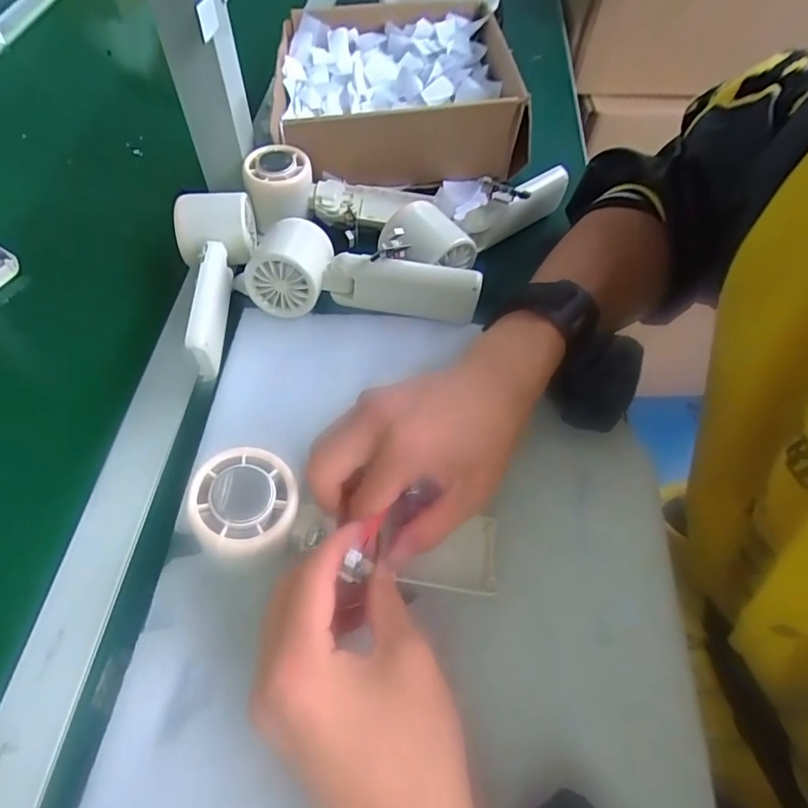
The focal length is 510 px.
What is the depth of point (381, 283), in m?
0.349
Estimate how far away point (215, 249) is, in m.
0.357
